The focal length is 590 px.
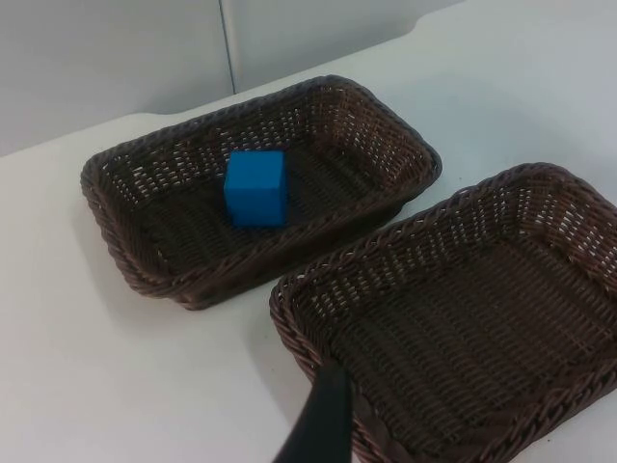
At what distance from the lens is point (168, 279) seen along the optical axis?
44.7 cm

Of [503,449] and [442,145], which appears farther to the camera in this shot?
[442,145]

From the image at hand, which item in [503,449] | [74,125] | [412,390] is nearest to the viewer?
[503,449]

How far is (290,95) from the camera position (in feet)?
1.998

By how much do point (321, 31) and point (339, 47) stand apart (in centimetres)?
4.4

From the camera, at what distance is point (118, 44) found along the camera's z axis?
0.650 meters

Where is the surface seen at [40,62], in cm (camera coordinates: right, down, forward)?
(-28.2, -18.7, 61.8)

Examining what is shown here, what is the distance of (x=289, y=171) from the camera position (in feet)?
1.995

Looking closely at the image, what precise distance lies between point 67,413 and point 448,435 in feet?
0.930

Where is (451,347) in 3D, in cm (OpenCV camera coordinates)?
(11.0, 8.3, 46.7)

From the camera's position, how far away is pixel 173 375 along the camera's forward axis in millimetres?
472

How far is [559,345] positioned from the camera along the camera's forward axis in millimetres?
465

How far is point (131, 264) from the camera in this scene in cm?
45.4

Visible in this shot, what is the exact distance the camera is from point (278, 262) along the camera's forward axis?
0.499 metres

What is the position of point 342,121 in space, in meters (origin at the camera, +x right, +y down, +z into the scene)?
(0.033, -0.129, 0.628)

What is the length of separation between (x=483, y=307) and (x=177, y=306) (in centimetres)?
26.0

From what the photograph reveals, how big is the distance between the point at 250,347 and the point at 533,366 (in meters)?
0.222

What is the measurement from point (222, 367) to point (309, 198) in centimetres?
19.2

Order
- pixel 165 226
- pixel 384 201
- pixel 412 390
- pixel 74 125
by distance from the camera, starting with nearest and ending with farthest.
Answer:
pixel 412 390
pixel 384 201
pixel 165 226
pixel 74 125

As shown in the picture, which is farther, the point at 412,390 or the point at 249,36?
the point at 249,36

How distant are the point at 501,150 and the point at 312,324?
1.049ft

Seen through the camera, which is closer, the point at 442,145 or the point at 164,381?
the point at 164,381

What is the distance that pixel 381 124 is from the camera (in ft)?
1.926
